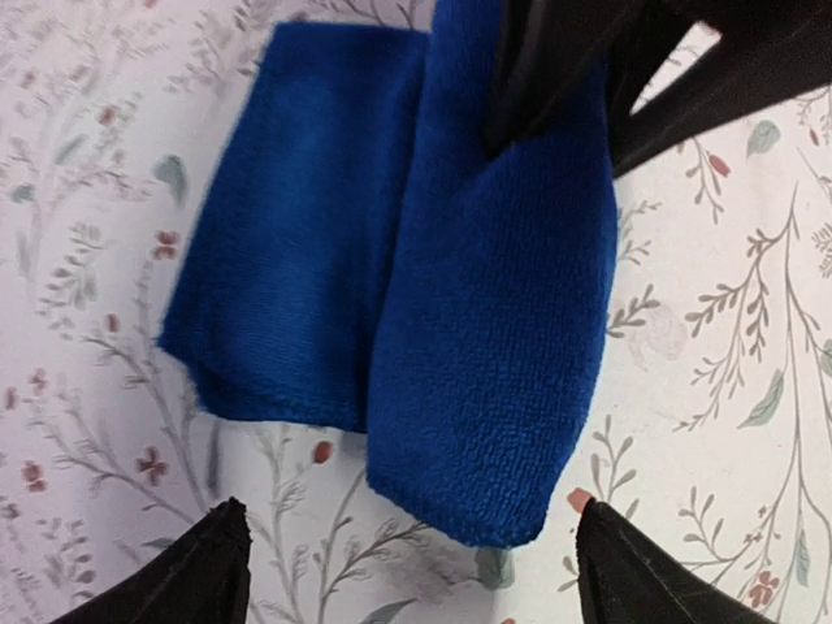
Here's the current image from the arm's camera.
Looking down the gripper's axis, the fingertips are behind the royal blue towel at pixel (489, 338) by 10mm.
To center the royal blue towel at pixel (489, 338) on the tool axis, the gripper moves 14mm right and 46mm up.
